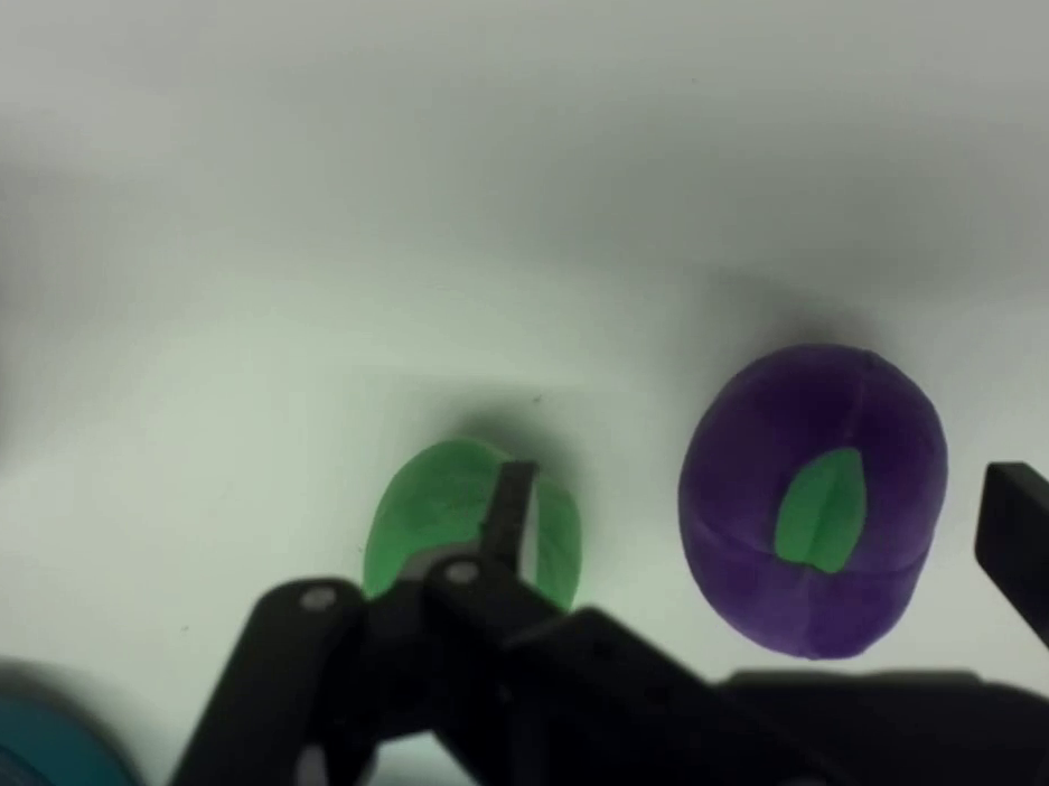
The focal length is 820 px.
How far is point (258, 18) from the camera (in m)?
0.240
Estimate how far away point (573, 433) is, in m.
0.254
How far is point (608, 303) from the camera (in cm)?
24.3
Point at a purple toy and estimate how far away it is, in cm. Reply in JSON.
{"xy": [814, 465], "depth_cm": 17.8}
